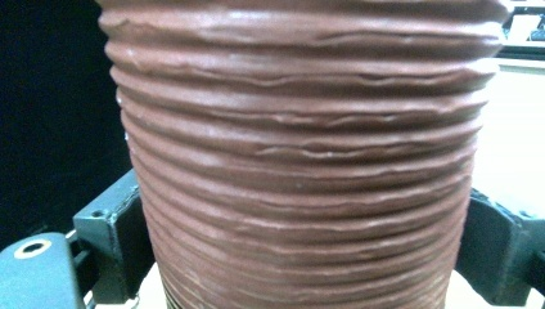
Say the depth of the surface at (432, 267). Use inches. around 2.3 in
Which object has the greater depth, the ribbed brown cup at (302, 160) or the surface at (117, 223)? the surface at (117, 223)
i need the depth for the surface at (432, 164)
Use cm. around 4.8 cm
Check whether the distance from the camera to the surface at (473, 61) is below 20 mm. nope
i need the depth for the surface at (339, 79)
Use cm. around 4.0 cm
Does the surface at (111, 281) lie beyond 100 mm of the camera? nope
